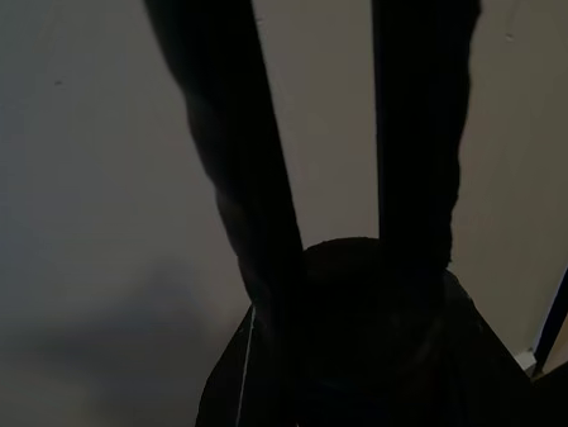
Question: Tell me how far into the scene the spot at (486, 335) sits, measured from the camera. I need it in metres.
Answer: about 0.075 m

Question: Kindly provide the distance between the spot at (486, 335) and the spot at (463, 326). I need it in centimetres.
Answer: about 0.4 cm

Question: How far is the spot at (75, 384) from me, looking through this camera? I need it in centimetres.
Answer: about 29.4 cm

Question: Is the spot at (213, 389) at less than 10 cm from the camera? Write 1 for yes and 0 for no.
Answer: 1

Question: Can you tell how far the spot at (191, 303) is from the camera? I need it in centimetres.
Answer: about 29.1 cm

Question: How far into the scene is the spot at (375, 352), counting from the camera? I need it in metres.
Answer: about 0.067 m

